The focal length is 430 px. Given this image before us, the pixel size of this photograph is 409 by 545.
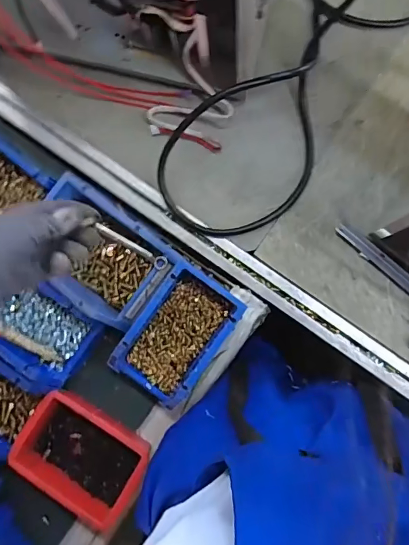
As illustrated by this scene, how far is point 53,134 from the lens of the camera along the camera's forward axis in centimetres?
66.3

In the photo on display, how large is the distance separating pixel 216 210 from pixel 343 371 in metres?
0.416

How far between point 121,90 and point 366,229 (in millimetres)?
431

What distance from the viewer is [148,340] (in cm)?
57.3

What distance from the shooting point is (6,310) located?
1.894 feet

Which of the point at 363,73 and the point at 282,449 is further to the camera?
the point at 363,73

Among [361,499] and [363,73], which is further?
[363,73]

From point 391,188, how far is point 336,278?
15.5 centimetres

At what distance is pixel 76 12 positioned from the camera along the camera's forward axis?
2.066ft

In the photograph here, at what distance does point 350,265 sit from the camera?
1.978 ft

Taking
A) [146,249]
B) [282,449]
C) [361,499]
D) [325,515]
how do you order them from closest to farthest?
1. [325,515]
2. [361,499]
3. [282,449]
4. [146,249]

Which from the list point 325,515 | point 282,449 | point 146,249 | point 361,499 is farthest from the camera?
point 146,249

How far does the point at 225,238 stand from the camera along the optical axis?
0.627 m

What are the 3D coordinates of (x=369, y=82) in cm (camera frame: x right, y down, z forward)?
(25.6, -29.5, 62.7)

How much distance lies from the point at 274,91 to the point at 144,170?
233 millimetres

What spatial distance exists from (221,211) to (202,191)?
0.041 metres

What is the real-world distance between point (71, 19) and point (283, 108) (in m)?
0.355

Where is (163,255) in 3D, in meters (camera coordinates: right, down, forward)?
(-0.052, -0.023, 0.553)

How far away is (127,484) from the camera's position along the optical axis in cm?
53.5

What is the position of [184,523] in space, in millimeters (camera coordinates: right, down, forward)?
(-12, 155, 285)

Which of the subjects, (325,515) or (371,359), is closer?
(325,515)

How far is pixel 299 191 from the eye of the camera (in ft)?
2.002

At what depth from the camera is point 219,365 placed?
583 millimetres
